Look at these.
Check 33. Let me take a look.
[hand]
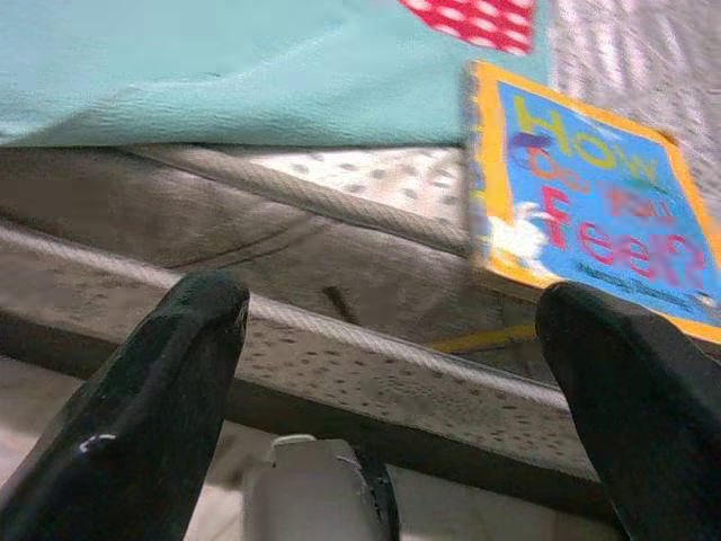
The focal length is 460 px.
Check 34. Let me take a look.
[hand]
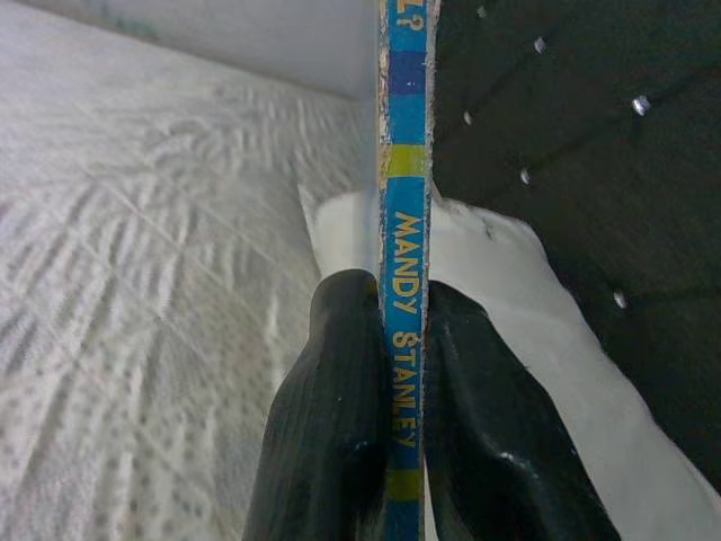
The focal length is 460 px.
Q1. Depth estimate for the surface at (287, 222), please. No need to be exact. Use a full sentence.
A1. The camera is separated from the surface at (287, 222) by 30 in.

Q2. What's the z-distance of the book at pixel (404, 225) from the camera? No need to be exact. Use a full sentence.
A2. In camera coordinates, the book at pixel (404, 225) has a depth of 3 in.

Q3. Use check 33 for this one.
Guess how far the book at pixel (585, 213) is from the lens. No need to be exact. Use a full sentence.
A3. The estimated depth of the book at pixel (585, 213) from the camera is 9 in.

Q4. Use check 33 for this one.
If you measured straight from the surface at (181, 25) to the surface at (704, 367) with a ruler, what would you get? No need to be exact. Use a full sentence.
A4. The segment joining the surface at (181, 25) and the surface at (704, 367) has a length of 10 in.

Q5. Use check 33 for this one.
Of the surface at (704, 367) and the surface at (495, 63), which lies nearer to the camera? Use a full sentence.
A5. Of the surface at (704, 367) and the surface at (495, 63), the shallower in depth is the surface at (704, 367).

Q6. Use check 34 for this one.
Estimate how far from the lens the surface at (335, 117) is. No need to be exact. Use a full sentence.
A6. The camera's distance to the surface at (335, 117) comes out to 46 in.

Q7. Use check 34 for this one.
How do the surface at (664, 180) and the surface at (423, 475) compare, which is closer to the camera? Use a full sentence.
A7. Of the surface at (664, 180) and the surface at (423, 475), the one in front from the camera's view is the surface at (423, 475).

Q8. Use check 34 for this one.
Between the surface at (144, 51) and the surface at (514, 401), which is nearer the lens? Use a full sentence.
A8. From the camera's viewpoint, the closer of the surface at (514, 401) and the surface at (144, 51) is the surface at (514, 401).

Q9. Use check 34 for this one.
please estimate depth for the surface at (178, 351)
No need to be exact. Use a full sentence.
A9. The distance between the lens and the surface at (178, 351) is 20 in.

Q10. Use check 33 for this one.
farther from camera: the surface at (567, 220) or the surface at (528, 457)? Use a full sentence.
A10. As for the surface at (567, 220) and the surface at (528, 457), the farther away is the surface at (528, 457).

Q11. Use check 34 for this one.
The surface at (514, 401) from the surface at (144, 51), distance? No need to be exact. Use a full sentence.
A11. The vector from the surface at (514, 401) to the surface at (144, 51) has a length of 51 in.

